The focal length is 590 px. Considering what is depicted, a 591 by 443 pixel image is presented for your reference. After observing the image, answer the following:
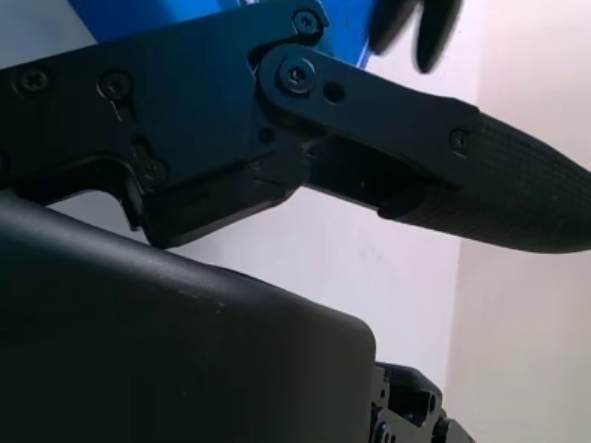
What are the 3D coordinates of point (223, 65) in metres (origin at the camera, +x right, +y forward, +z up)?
(-0.010, 0.082, 0.022)

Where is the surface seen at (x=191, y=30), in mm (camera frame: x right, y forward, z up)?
(-14, 81, 27)

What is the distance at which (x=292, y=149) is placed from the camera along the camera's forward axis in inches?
3.33

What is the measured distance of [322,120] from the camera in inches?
3.25

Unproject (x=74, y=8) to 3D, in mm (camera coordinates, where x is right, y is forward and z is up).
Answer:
(-87, 233, 85)

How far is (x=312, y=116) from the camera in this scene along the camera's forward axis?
0.269 feet

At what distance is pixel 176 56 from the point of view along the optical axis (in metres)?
0.080

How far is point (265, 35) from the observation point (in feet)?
0.277

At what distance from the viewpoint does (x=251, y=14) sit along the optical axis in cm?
8.5

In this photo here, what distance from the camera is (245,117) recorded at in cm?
8.2

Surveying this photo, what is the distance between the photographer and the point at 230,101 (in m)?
0.082

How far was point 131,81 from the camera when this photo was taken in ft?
0.257
